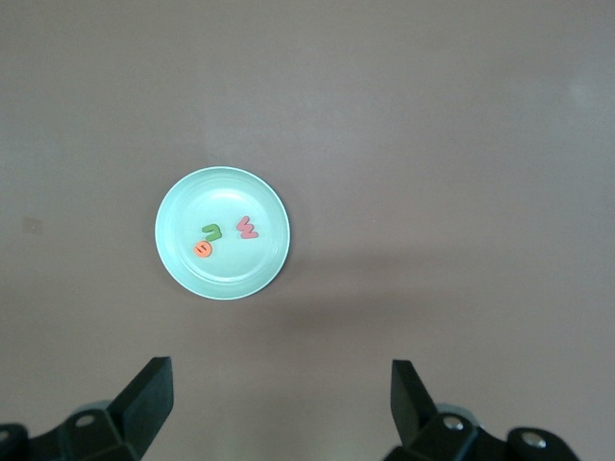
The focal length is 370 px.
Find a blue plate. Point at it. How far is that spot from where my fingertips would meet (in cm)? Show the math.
Where the fingertips would meet: at (285, 367), depth ≈ 16.4 cm
Blue plate: at (223, 228), depth ≈ 56.6 cm
Ahead = object depth - fingertip depth = 56.6 - 16.4 = 40.2 cm
Right of the fingertips ≈ -12.1 cm
Down from the fingertips ≈ -6.6 cm
Total distance = √(ahead² + right² + down²) = √(40.2² + (-12.1)² + (-6.6)²) = 42.5 cm
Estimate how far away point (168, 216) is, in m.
0.55
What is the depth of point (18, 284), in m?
0.58
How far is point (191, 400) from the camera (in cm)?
60.7
